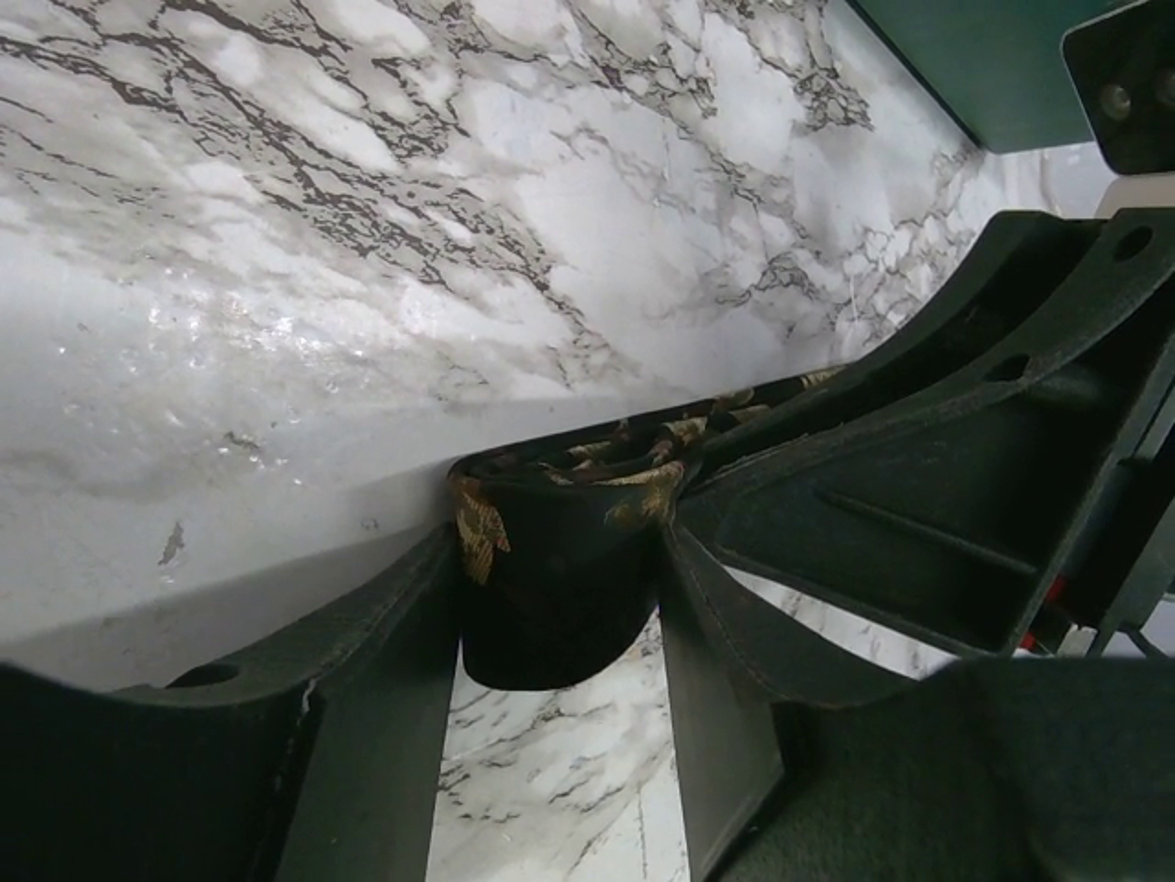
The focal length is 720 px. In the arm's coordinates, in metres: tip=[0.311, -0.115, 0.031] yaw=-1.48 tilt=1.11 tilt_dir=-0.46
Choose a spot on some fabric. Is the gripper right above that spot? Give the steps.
Fabric: pixel (560, 513)
Where the gripper would land: (560, 541)
Error right in the picture ≈ -0.013 m
Error up in the picture ≈ 0.007 m
Picture right, in the arm's axes = (cos(yaw), sin(yaw)) = (cos(-1.48), sin(-1.48)) = (0.091, -0.996)
Picture up, in the arm's axes = (-sin(yaw), cos(yaw)) = (0.996, 0.091)
Move = error right * picture right + error up * picture up = -0.013 * (0.091, -0.996) + 0.007 * (0.996, 0.091) = (0.006, 0.014) m
New position = tip + move = (0.311, -0.115) + (0.006, 0.014) = (0.317, -0.101) m
Length of the move = sqrt(0.006^2 + 0.014^2) = 0.015 m
Lined up (within 0.02 m)? 0.015 < 0.02, so yes
